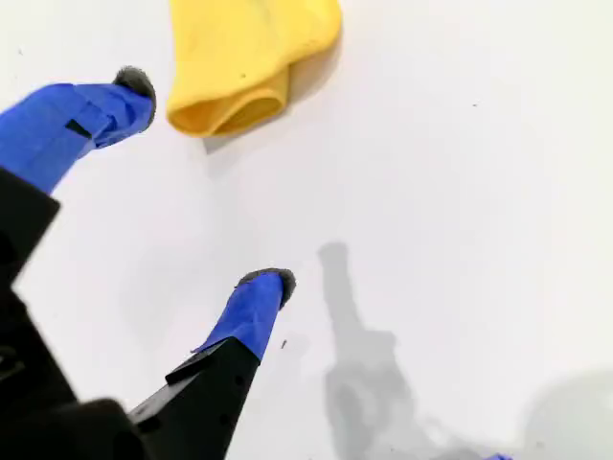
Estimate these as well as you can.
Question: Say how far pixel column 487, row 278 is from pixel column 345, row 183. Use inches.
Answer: About 3.7 inches

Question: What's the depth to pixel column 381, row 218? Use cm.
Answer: About 23.3 centimetres

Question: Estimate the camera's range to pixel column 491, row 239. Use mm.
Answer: About 202 millimetres

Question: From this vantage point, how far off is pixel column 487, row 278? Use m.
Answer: About 0.202 metres

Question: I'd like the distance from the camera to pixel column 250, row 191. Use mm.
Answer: About 300 millimetres

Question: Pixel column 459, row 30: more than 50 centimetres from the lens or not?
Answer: No

